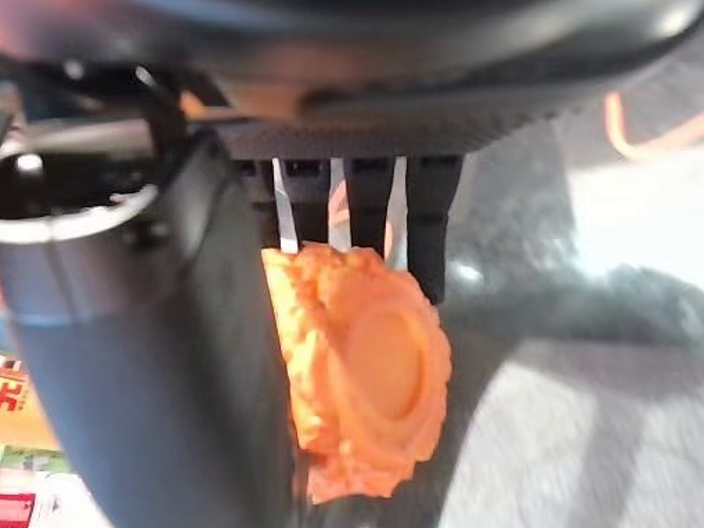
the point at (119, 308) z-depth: 4.6 cm
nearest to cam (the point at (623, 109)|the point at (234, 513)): the point at (234, 513)
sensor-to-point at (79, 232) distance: 4.1 cm
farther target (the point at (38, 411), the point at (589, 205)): the point at (38, 411)
